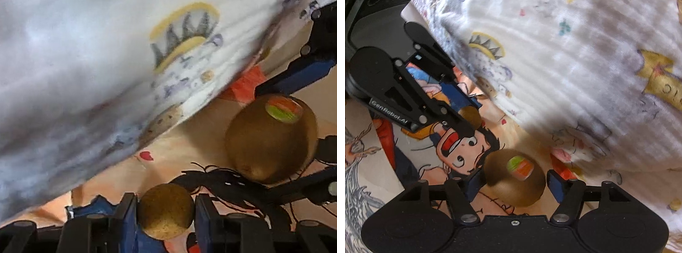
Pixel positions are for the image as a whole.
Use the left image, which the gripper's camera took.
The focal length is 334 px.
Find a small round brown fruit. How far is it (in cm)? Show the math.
Position in the image: (165, 211)
Opposite edges: (164, 239), (166, 184)
Span in the image = sqrt((166 - 164)**2 + (239 - 184)**2) = 55 px
True span ~ 2.6 cm
Distance = focal length * true span / span in the image = 334 * 2.6 / 55 = 15.8 cm
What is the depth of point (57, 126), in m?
0.080
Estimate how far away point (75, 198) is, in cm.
16.3
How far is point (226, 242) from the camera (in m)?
0.104
